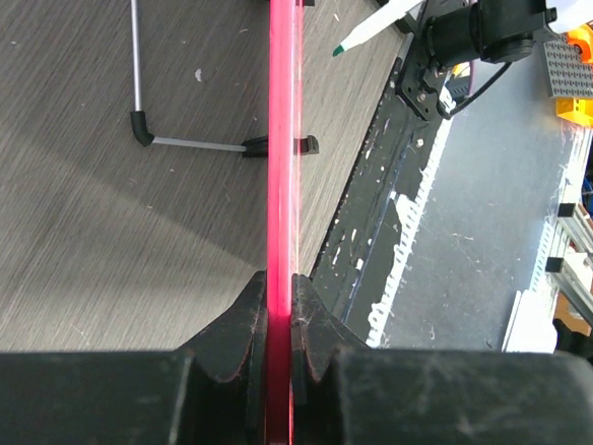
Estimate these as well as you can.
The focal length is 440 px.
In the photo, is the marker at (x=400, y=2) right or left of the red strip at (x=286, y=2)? right
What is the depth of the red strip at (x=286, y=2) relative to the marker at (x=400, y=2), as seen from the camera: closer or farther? closer
